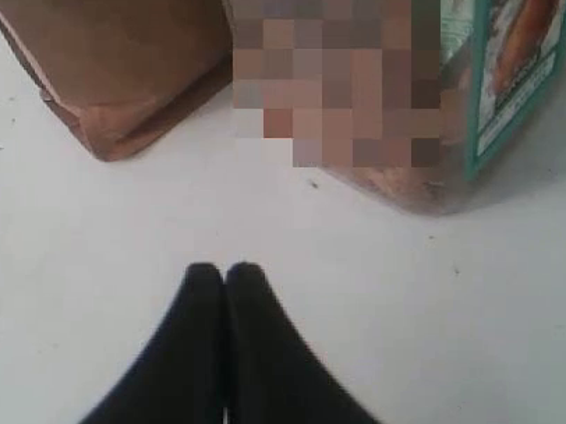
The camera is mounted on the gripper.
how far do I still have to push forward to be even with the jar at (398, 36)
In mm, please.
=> around 74 millimetres
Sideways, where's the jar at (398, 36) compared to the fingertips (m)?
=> right by 0.046 metres
